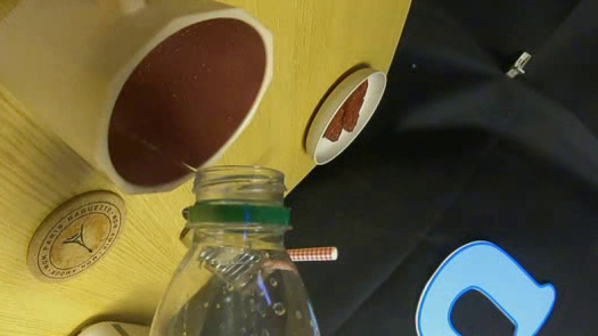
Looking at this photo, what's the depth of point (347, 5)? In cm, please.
43.5 centimetres.

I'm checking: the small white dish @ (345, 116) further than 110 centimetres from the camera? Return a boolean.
False

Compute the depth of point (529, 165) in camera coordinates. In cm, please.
86.4 centimetres.

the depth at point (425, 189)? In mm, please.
795 millimetres.

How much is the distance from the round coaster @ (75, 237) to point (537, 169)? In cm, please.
101.9 centimetres.

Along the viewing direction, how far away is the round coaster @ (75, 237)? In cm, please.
26.7 centimetres.

